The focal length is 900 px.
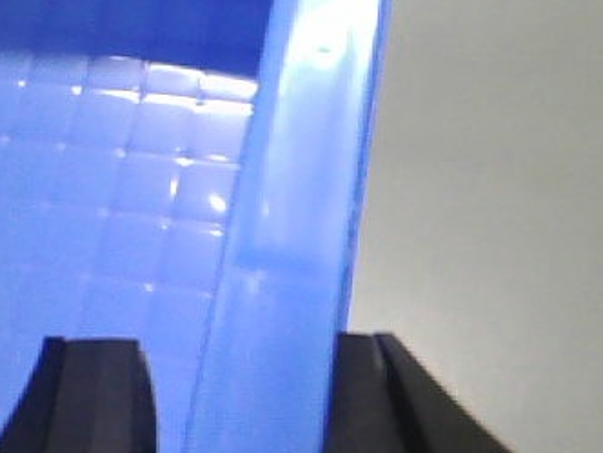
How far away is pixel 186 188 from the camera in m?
0.295

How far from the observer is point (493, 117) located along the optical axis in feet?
4.575

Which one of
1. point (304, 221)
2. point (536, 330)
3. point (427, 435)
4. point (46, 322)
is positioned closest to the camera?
point (427, 435)

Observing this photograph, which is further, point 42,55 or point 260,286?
point 42,55

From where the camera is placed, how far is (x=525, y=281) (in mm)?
1304

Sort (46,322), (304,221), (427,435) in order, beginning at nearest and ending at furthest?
(427,435)
(304,221)
(46,322)

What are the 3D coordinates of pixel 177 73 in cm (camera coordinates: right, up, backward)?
(-4.2, 5.2, -29.7)

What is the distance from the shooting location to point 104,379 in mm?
102

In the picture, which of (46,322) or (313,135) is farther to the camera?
(46,322)

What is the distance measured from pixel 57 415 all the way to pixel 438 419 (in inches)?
1.57

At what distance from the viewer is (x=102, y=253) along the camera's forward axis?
0.282 m

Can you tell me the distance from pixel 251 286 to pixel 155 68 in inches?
7.69

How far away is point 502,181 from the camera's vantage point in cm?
135.1

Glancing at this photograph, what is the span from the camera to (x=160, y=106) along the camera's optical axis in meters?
0.298

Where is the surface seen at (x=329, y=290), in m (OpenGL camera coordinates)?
(0.004, -0.008, -0.121)

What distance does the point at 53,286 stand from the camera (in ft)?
0.870

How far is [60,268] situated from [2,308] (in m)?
0.021

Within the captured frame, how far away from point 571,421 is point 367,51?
1.184 m

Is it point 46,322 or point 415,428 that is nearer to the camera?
point 415,428

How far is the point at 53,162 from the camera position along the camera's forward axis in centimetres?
28.7

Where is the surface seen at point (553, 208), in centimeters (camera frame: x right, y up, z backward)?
(35.7, 2.9, -133.5)

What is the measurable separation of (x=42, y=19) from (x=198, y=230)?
0.094m
